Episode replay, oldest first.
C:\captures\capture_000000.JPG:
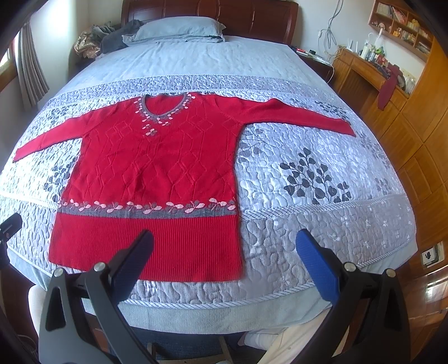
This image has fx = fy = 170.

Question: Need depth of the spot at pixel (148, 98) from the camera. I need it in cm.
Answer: 52.4 cm

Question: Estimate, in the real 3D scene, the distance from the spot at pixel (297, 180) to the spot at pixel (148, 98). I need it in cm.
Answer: 55.3 cm

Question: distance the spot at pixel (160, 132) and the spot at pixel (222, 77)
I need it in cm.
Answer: 43.1 cm

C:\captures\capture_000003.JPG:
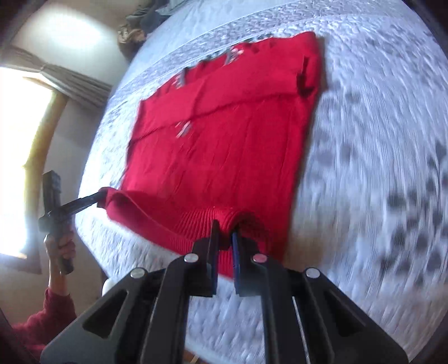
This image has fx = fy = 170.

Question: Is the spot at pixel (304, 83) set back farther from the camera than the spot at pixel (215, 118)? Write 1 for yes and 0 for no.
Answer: 0

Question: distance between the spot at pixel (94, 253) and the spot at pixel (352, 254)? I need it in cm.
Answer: 69.5 cm

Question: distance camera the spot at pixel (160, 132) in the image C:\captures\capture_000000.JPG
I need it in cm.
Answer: 42.3 cm

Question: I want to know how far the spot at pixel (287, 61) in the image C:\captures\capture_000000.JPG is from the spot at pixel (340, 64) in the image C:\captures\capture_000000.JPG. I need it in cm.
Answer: 128.5 cm

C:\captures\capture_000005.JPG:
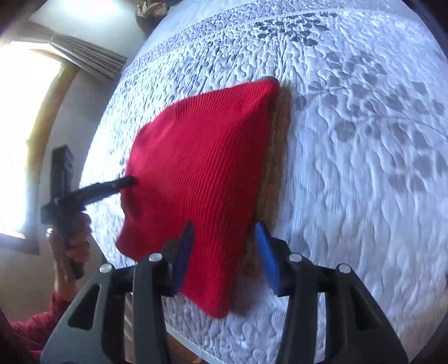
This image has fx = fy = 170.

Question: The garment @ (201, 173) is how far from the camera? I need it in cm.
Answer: 17.4 cm

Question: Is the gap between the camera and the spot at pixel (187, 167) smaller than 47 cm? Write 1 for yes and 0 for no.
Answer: 1

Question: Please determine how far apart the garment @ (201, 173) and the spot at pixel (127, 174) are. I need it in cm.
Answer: 18.3 cm

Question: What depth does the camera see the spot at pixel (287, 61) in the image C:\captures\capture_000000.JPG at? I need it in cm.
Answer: 91.7 cm

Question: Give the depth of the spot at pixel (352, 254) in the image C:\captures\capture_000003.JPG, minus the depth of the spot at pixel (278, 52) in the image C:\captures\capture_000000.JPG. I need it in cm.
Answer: -90.7 cm

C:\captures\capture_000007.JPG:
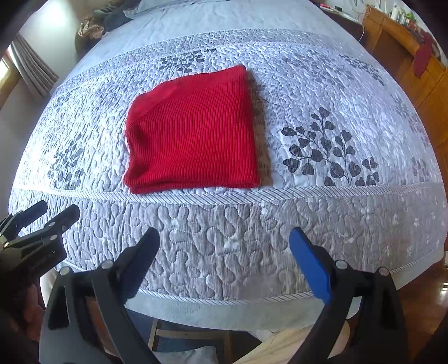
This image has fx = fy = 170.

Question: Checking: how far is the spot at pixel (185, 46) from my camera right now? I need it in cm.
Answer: 46.3 cm

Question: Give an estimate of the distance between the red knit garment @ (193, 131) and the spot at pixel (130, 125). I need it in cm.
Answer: 12.7 cm

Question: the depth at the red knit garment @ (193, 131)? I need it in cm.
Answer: 27.2 cm

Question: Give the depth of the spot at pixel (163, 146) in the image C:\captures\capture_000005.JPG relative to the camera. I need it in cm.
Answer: 23.9 cm

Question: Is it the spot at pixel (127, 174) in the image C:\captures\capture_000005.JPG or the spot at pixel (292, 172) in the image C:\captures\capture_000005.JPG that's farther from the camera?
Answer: the spot at pixel (127, 174) in the image C:\captures\capture_000005.JPG

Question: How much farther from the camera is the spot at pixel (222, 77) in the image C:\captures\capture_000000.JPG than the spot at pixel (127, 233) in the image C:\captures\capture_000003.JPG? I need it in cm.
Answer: 30.3 cm

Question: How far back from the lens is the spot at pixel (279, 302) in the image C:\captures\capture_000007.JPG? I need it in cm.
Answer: 20.2 cm

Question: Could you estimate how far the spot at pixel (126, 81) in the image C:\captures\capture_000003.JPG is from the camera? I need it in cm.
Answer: 72.6 cm

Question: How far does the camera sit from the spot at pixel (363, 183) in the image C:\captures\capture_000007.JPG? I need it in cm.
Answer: 22.8 cm

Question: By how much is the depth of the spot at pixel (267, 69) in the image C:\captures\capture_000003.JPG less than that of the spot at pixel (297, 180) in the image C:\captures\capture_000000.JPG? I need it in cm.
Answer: 11.9 cm

